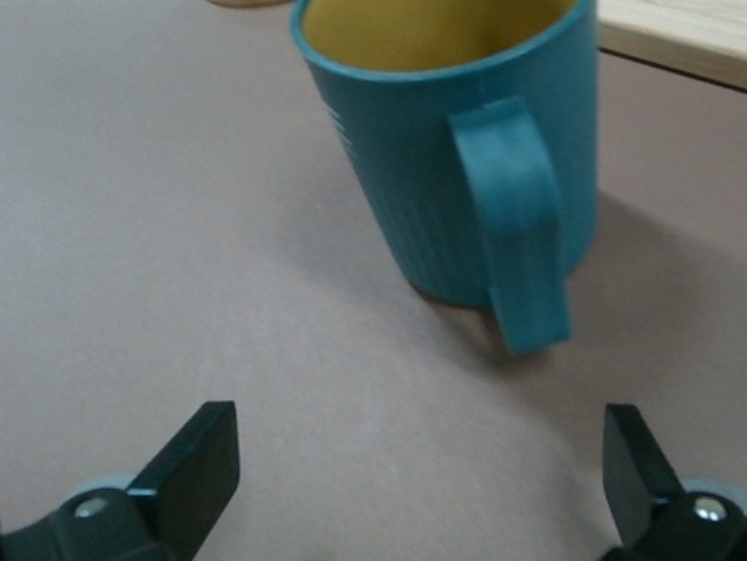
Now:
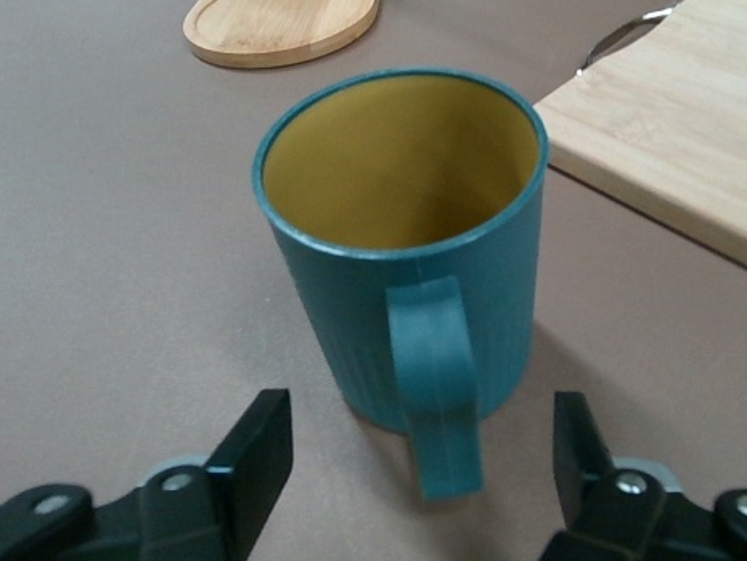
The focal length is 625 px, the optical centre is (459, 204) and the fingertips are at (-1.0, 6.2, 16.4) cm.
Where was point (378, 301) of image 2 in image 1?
[441, 134]
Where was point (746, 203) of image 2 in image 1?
out of view
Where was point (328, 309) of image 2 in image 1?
[388, 162]
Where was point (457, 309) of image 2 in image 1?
[528, 122]
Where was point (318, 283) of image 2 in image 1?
[374, 133]
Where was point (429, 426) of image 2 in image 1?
[513, 257]
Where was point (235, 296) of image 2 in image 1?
[285, 208]
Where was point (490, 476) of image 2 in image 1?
[576, 328]
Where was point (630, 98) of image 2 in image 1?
out of view
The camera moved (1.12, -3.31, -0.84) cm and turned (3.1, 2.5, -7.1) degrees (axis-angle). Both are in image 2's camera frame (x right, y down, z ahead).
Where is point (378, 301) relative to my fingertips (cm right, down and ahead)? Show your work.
Same point in image 1: (441, 134)
Lens distortion: small
Without the rotation = (441, 134) rotated by (-3.1, -2.5, 7.1) degrees = (421, 165)
Shift in y = 165 - 301 = -136 px
Pixels from centre = 165 - 204 = -39 px
Depth = (focal length * move down - pixels from centre * move ahead) / shift = (625 * (-3.31) - (-39) * (-0.84)) / (-136) = (-2068.75 - 32.76) / (-136) = -2101.51 / (-136) = 15.5 cm
Right of the camera = (x - centre x) * depth / focal length = (378 - 459) * 15.5 / 625 = -2.0 cm
Down from the camera = (y - centre y) * depth / focal length = (301 - 204) * 15.5 / 625 = 2.4 cm
Offset = (right, down, depth) - fingertips = (-2.0, 2.4, 15.5) - (-1.0, 6.2, 16.4) = (-1.0, -3.8, -0.9) cm
If I closed now, would that point be between the fingertips? no
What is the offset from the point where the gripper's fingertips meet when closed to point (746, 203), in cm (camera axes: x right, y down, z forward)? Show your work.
Same point in image 1: out of view, so can't triangulate
Depth by eye: about 26.3 cm
Right of the camera = (x - centre x) * depth / focal length = (746 - 459) * 26.3 / 625 = 12.1 cm
Down from the camera = (y - centre y) * depth / focal length = (203 - 204) * 26.3 / 625 = 0.0 cm
Offset = (right, down, depth) - fingertips = (12.1, 0.0, 26.3) - (-1.0, 6.2, 16.4) = (13.1, -6.2, 9.9) cm
If I closed now, would that point be between the fingertips? no
